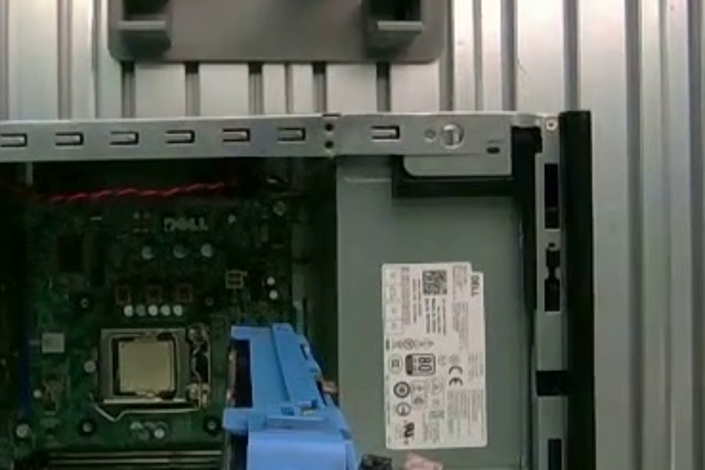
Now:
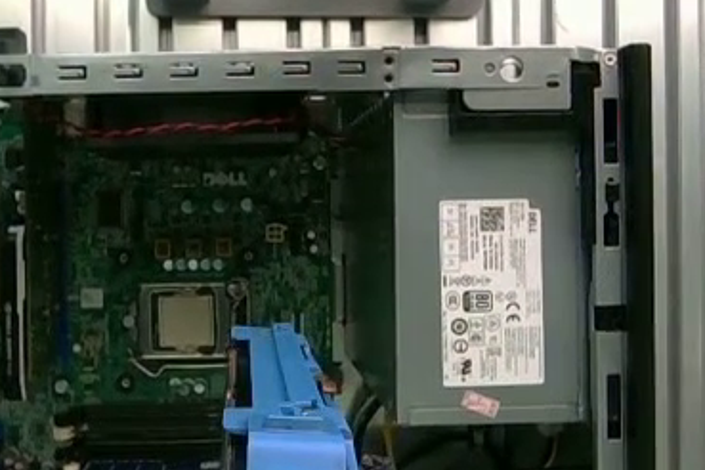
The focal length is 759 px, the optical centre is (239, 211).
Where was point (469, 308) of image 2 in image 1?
[411, 371]
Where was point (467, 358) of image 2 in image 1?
[409, 421]
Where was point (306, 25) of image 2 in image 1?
[268, 69]
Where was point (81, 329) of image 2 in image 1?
[42, 374]
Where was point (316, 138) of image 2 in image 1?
[274, 185]
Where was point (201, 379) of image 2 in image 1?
[162, 423]
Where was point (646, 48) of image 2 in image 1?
[586, 114]
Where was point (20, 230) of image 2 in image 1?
out of view
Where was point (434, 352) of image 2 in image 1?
[378, 415]
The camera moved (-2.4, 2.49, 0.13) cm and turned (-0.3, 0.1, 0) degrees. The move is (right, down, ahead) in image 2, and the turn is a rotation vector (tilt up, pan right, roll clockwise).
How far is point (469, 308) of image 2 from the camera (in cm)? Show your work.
In image 1: (411, 371)
Lens distortion: small
Corrected for the turn = (411, 371) rotated by (0.3, -0.1, 0) degrees = (409, 367)
Shift in x = 409 - 469 = -60 px
Pixels from centre = 409 - 239 = 170 px
Depth = (focal length · move right - pixels from centre · move ahead) / shift = (759 · (-2.4) - 170 · 0.13) / (-60) = (-1821.6 - 22.1) / (-60) = -1843.7 / (-60) = 30.7 cm
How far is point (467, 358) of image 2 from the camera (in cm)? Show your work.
In image 1: (409, 421)
Lens distortion: small
Corrected for the turn = (409, 421) rotated by (0.3, -0.1, 0) degrees = (407, 417)
Shift in x = 407 - 467 = -60 px
Pixels from centre = 407 - 239 = 168 px
Depth = (focal length · move right - pixels from centre · move ahead) / shift = (759 · (-2.4) - 168 · 0.13) / (-60) = (-1821.6 - 21.84) / (-60) = -1843.44 / (-60) = 30.7 cm
